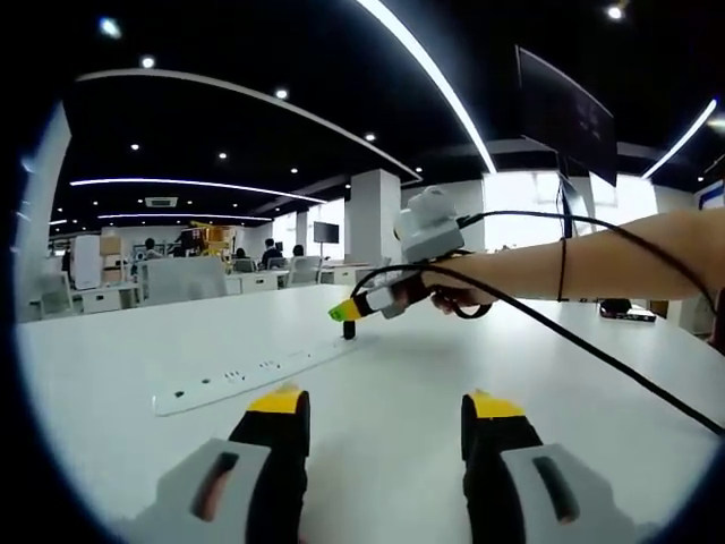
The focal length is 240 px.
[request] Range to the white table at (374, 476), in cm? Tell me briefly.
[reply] 9.9 centimeters or so.
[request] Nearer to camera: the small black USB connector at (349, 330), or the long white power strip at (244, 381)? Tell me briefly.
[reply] The long white power strip, I think.
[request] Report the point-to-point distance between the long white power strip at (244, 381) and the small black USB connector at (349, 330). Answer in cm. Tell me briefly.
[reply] Best guess: 16.5 centimeters.
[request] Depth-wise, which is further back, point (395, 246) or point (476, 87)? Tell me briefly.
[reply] Point (395, 246), by depth.
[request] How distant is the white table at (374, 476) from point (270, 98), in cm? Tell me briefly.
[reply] Approximately 297.8 centimeters.
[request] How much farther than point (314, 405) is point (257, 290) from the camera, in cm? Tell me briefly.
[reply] The gap is 190.7 centimeters.
